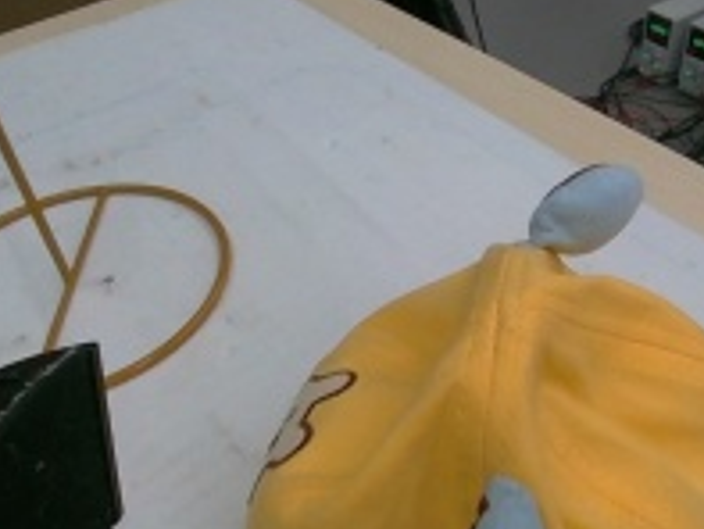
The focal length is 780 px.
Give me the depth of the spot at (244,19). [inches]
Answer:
roughly 24.5 in
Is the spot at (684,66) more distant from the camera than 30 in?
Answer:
yes
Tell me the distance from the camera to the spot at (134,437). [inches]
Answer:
roughly 12.7 in
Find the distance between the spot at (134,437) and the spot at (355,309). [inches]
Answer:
roughly 4.5 in
